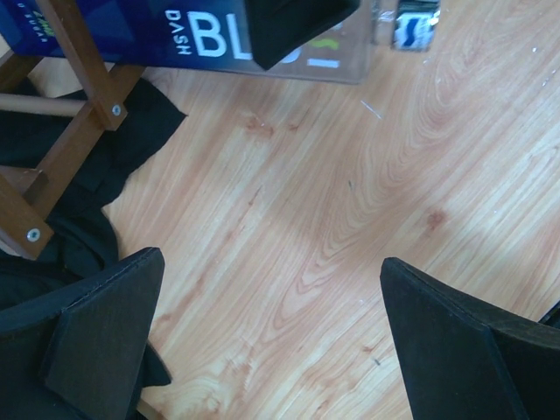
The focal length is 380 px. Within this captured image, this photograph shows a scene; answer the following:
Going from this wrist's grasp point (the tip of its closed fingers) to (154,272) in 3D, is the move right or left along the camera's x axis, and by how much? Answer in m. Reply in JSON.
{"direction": "left", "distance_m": 0.043}

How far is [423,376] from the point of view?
10.8cm

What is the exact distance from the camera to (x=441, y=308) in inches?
3.84

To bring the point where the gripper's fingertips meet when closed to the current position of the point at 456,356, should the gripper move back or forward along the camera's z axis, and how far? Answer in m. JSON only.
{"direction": "back", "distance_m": 0.059}

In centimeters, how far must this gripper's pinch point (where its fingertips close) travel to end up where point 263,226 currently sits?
19.5

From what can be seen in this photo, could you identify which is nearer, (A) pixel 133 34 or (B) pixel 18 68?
(A) pixel 133 34

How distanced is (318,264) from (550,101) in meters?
0.220

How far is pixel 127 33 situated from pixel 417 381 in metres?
0.252

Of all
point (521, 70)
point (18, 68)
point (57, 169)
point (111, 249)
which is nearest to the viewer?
point (57, 169)

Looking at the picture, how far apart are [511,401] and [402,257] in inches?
10.28

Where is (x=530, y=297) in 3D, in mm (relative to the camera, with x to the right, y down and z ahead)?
(203, 71, 307)

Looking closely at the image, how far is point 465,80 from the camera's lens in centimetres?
29.5

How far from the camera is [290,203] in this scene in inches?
13.22

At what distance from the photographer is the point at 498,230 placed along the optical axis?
305 mm

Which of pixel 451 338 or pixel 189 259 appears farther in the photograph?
pixel 189 259

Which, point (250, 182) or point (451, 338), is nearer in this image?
point (451, 338)

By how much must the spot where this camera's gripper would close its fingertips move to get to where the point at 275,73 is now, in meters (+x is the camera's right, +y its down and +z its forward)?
(0.000, -0.109, 0.097)

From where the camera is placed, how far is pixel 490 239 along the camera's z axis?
307mm

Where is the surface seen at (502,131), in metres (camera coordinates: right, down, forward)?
(0.173, -0.061, 0.294)

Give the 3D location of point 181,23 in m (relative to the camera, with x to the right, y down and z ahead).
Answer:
(-0.060, -0.113, 0.228)

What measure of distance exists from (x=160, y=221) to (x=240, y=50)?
0.639ft

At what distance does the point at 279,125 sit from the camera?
1.077ft

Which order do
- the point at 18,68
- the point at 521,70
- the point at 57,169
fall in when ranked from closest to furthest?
the point at 57,169 < the point at 521,70 < the point at 18,68

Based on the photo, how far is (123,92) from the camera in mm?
271

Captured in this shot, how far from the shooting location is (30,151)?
1.032 ft

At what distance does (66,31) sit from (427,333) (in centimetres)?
23.9
